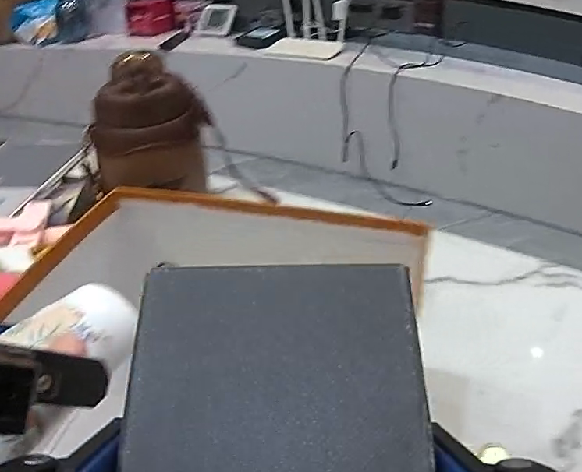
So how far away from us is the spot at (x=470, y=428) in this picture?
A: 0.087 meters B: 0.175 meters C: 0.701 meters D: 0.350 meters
D

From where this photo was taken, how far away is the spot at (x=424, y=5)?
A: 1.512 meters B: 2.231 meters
A

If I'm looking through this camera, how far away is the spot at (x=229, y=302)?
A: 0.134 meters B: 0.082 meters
A

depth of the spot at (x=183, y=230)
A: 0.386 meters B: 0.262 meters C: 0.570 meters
A

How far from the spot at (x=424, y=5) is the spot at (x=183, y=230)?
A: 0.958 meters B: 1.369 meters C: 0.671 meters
B

